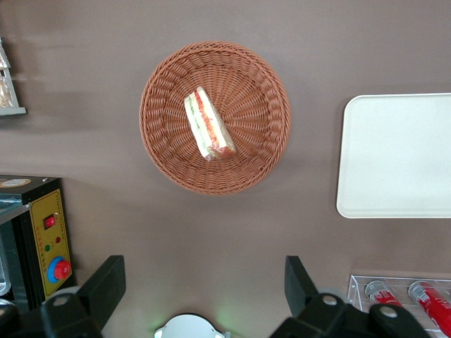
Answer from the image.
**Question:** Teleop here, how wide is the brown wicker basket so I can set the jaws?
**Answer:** 28.8 centimetres

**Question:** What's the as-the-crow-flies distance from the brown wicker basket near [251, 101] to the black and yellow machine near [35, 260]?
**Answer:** 55.3 centimetres

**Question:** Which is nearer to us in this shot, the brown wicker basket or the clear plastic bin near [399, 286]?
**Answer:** the brown wicker basket

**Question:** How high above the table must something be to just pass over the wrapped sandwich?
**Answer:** 12.7 centimetres

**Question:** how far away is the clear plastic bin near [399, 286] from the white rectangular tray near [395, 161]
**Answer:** 30.7 centimetres

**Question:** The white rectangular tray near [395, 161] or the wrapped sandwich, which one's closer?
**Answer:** the wrapped sandwich

